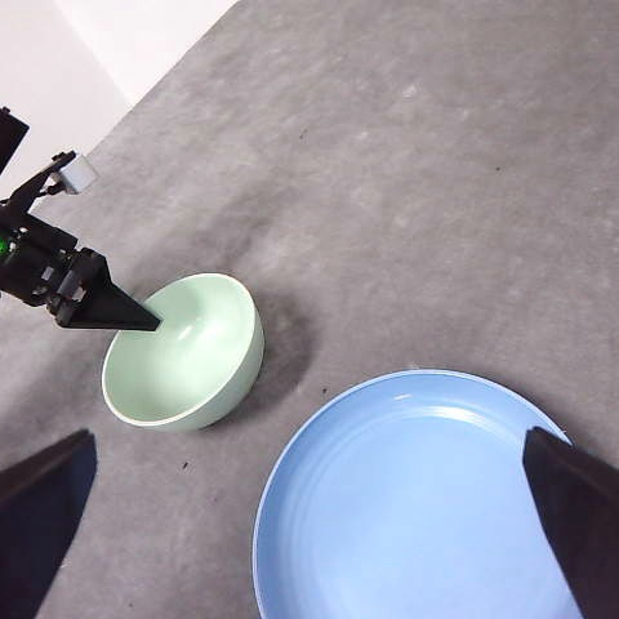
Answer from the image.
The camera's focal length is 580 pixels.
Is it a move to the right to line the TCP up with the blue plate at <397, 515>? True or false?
true

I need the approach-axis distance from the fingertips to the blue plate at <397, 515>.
182 mm forward.

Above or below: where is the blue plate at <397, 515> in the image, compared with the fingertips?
Below.

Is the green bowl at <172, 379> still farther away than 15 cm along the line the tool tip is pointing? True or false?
true

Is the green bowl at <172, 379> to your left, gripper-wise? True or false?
true

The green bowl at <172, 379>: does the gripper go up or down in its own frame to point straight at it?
Down.

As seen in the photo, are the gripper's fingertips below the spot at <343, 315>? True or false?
True.

